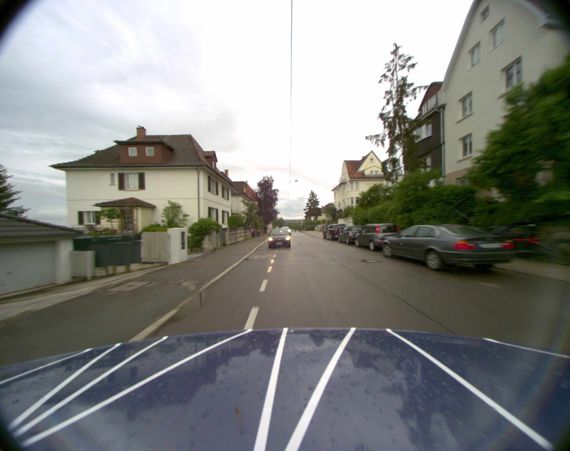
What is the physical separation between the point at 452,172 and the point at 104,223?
2922cm

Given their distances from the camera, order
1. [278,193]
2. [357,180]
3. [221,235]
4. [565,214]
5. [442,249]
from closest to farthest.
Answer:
[442,249]
[565,214]
[221,235]
[357,180]
[278,193]

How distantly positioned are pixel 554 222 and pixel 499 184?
2.06 m

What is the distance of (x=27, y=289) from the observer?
832 cm

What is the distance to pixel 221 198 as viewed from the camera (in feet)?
77.8

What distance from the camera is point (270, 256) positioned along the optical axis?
11360 millimetres

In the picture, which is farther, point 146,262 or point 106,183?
point 106,183

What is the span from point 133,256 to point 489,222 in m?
16.8

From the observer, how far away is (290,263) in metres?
9.00

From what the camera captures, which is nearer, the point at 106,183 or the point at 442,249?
the point at 442,249

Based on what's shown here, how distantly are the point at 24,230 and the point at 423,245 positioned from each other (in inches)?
605

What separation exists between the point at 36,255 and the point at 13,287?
135 centimetres

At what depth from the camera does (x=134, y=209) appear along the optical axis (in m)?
17.1

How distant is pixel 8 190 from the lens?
73.7ft

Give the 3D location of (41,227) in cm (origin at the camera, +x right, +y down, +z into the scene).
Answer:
(-1062, -2, 869)

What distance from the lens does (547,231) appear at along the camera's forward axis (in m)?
6.42

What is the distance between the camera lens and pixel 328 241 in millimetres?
19045

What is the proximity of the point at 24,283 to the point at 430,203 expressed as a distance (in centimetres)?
2051

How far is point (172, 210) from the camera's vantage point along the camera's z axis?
60.6ft

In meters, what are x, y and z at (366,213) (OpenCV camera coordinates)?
(8.21, -1.47, 20.51)

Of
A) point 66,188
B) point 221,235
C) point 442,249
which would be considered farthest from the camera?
point 66,188

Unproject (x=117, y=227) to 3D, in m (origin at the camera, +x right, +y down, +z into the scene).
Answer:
(-14.40, -0.01, 17.09)

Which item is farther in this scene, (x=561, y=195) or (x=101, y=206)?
(x=101, y=206)
